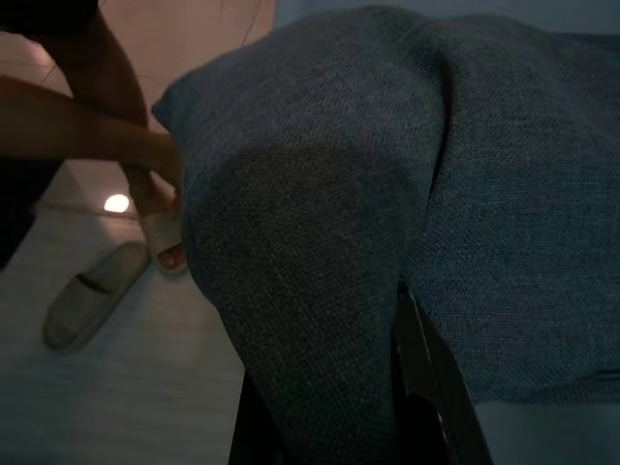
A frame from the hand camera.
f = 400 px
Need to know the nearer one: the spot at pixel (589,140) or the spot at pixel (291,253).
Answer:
the spot at pixel (291,253)
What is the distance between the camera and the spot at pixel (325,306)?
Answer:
roughly 6.3 centimeters
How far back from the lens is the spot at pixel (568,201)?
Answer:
roughly 10.4 centimeters
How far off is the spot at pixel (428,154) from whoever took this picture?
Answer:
roughly 9.8 centimeters
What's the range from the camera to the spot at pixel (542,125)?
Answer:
roughly 10.5 centimeters
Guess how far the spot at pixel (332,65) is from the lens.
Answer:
roughly 10.8 centimeters
